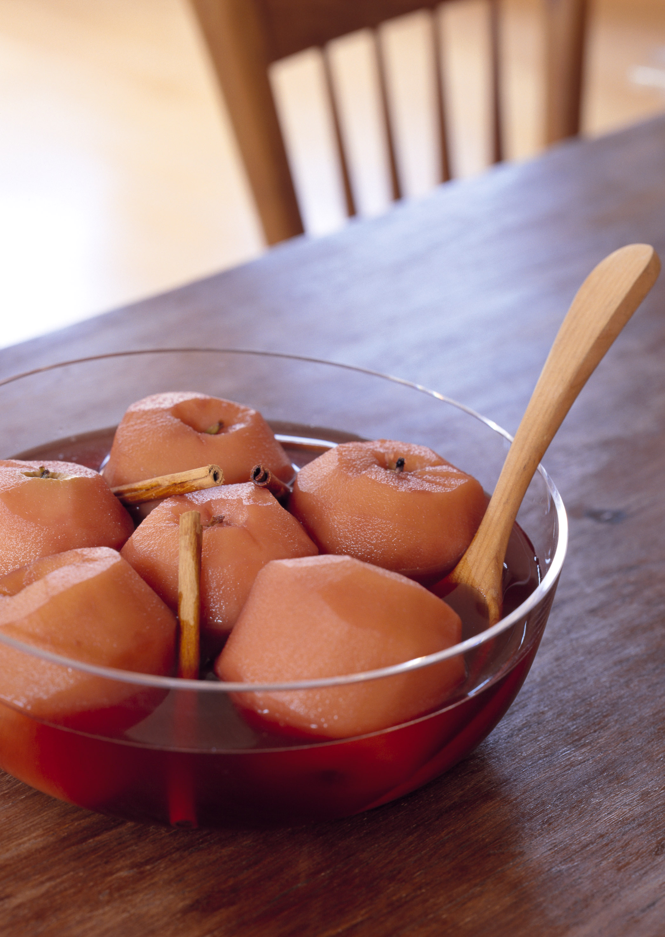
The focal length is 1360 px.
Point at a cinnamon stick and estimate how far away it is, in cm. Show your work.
Location: (189, 593)
Opposite edges: (187, 679), (189, 511)
Size in the image = √((189 − 187)² + (679 − 511)²) = 168 px
Actual size ≈ 5.2 cm
Depth = focal length × actual size ÷ size in the image = 1360 × 5.2 ÷ 168 = 42.1 cm
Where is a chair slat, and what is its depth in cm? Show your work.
Location: (438, 96)
Opposite edges: (434, 9), (446, 180)
Size in the image = √((446 − 434)² + (180 − 9)²) = 171 px
Actual size ≈ 14.7 cm
Depth = focal length × actual size ÷ size in the image = 1360 × 14.7 ÷ 171 = 116.9 cm
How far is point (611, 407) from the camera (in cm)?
71.0
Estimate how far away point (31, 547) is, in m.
0.45
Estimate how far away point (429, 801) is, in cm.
46.4
